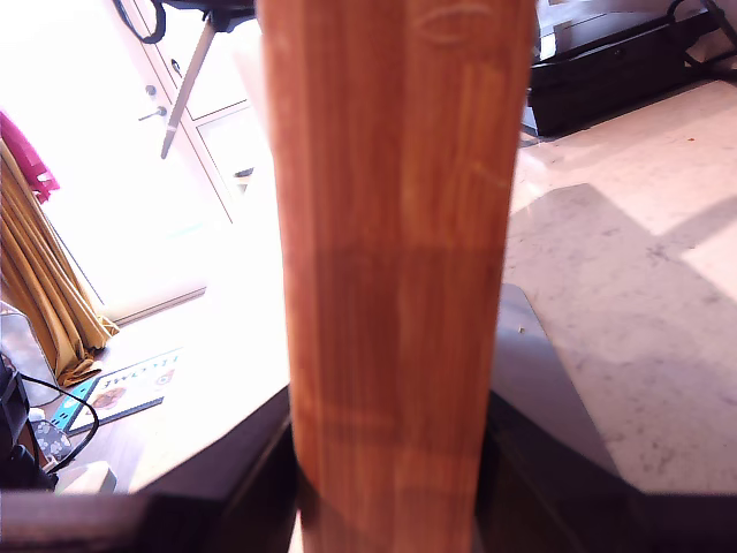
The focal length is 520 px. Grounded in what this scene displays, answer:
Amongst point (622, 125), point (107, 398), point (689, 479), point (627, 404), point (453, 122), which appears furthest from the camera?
point (107, 398)

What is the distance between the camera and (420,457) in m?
0.090

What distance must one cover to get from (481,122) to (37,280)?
2.855 meters

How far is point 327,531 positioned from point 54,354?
2.838m

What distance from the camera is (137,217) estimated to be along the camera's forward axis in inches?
111.57

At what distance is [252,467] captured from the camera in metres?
0.086

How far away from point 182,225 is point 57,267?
640 mm

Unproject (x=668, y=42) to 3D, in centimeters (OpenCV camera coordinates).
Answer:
(32.0, -25.6, 57.4)

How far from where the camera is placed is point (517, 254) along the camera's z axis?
0.405 m

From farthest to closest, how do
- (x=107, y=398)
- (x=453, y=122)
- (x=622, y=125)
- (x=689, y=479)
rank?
(x=107, y=398) → (x=622, y=125) → (x=689, y=479) → (x=453, y=122)

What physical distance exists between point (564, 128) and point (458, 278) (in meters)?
0.607

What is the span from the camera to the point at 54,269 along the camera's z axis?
2.526 m

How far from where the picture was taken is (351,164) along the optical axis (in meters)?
0.070

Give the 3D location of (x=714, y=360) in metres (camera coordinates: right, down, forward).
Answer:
(0.164, 0.040, 0.254)

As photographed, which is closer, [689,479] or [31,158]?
[689,479]

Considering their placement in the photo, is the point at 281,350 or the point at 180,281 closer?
the point at 281,350

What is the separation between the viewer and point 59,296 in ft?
8.385

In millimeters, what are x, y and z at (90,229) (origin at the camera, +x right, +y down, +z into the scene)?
(-1519, -249, 2811)

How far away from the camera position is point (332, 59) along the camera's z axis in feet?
0.212

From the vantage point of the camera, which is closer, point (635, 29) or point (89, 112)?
point (635, 29)

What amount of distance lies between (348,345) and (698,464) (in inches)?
7.75

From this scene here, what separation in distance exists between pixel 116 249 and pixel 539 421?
302.8 cm

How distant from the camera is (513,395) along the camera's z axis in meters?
0.277
